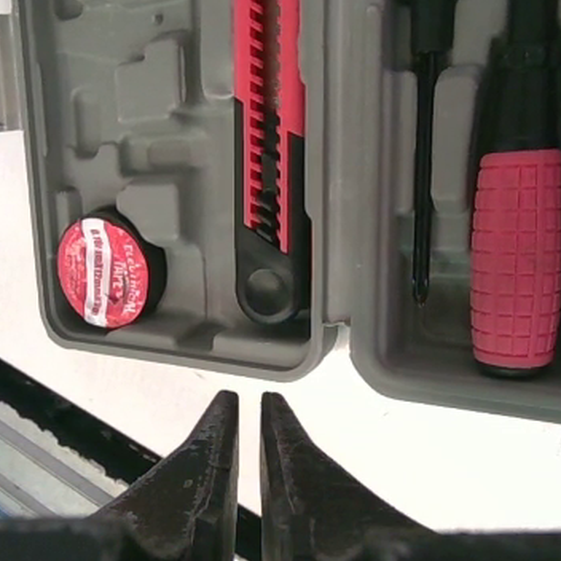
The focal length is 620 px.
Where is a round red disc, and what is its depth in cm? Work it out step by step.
Pixel: (102, 263)
Opposite edges: (102, 219), (102, 325)
Apparent size = 325 - 219 = 106 px
Real size ≈ 4.0 cm
Distance = focal length · real size / apparent size = 620 · 4.0 / 106 = 23.4 cm
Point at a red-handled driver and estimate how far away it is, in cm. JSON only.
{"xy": [517, 255], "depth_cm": 15.3}
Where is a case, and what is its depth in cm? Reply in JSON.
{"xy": [110, 59], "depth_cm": 22.2}
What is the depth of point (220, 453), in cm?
10.4
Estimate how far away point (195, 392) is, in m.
0.242
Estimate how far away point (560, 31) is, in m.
0.149
